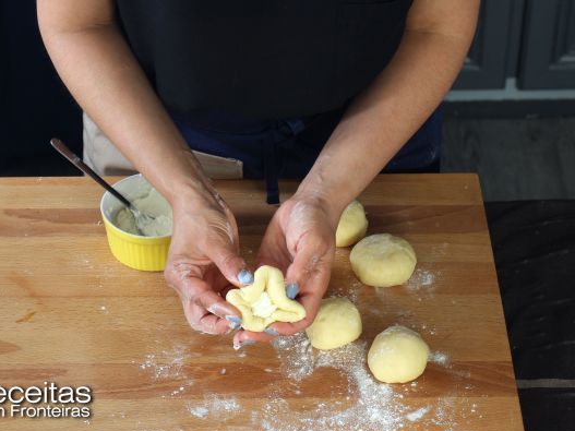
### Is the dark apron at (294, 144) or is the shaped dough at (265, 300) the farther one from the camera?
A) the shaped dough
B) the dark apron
B

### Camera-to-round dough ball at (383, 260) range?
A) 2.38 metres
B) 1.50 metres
B

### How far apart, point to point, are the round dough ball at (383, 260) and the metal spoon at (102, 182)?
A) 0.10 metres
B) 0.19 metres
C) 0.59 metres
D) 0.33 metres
D

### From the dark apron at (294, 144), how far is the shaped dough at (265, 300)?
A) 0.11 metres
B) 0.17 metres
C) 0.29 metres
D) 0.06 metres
C

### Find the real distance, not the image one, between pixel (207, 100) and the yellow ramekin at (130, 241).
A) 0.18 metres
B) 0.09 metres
A

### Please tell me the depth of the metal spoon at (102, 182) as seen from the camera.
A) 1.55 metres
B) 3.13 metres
A

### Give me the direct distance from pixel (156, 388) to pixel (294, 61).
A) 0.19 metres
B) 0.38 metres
B

